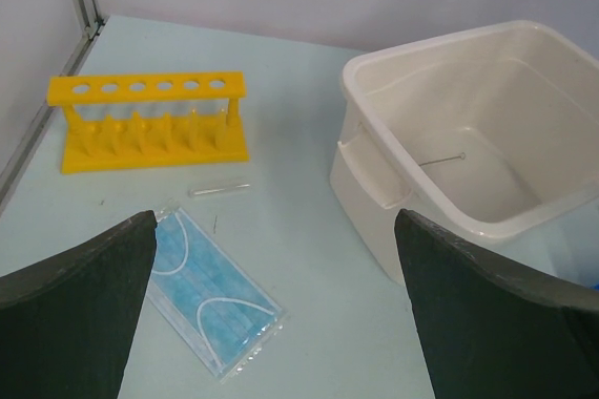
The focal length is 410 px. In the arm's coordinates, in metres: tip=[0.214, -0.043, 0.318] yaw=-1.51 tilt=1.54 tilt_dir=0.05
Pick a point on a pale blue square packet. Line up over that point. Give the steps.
Pale blue square packet: pixel (224, 315)
Spot straight below the gripper: (240, 390)
Error right in the image ≈ -0.021 m
Error up in the image ≈ 0.070 m
Image right, in the arm's axes = (cos(yaw), sin(yaw)) = (cos(-1.51), sin(-1.51)) = (0.061, -0.998)
Image up, in the arm's axes = (-sin(yaw), cos(yaw)) = (0.998, 0.061)
Move = error right · image right + error up · image up = -0.021 · (0.061, -0.998) + 0.070 · (0.998, 0.061) = (0.069, 0.025) m
Target = tip + move = (0.214, -0.043) + (0.069, 0.025) = (0.283, -0.018) m
Length of the move = √(0.069² + 0.025²) = 0.073 m
Lined up to begin with (within 0.02 m)? 0.073 ≥ 0.02, so no
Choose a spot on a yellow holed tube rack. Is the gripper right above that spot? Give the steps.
Yellow holed tube rack: pixel (193, 139)
Spot straight below the gripper: (240, 390)
Error right in the image ≈ -0.077 m
Error up in the image ≈ 0.286 m
Image right, in the arm's axes = (cos(yaw), sin(yaw)) = (cos(-1.51), sin(-1.51)) = (0.061, -0.998)
Image up, in the arm's axes = (-sin(yaw), cos(yaw)) = (0.998, 0.061)
Move = error right · image right + error up · image up = -0.077 · (0.061, -0.998) + 0.286 · (0.998, 0.061) = (0.281, 0.094) m
Target = tip + move = (0.214, -0.043) + (0.281, 0.094) = (0.495, 0.051) m
Length of the move = √(0.281² + 0.094²) = 0.296 m
Lined up (within 0.02 m)? 0.296 ≥ 0.02, so no
